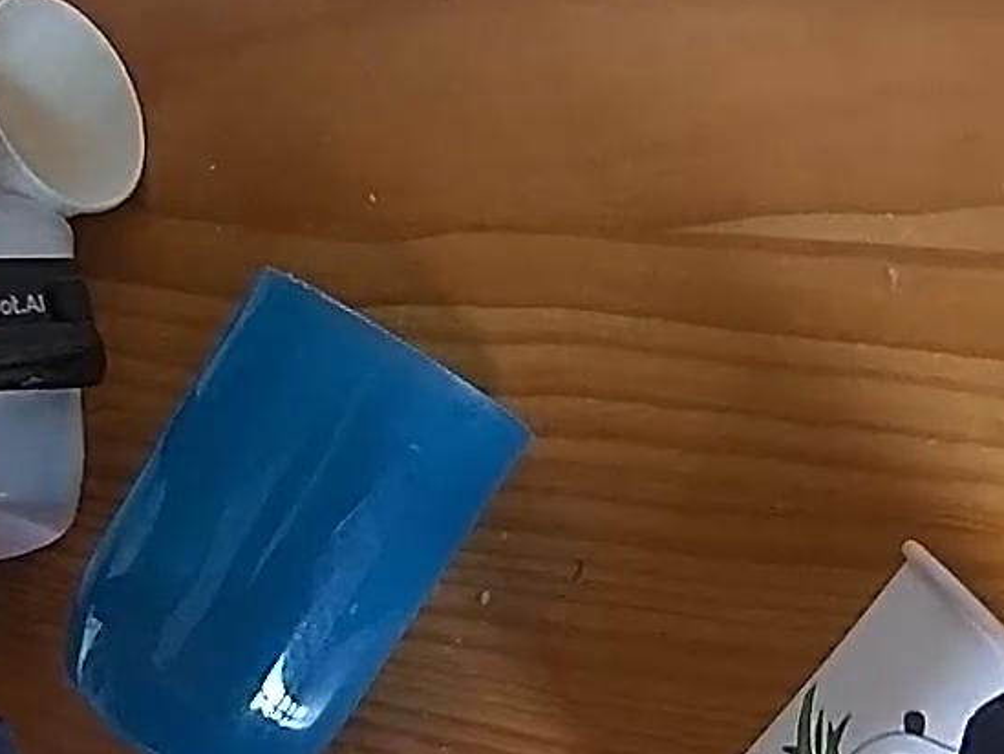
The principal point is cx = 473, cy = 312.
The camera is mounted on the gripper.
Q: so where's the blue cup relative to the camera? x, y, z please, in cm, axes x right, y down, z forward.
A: (-4.3, 3.0, 21.6)
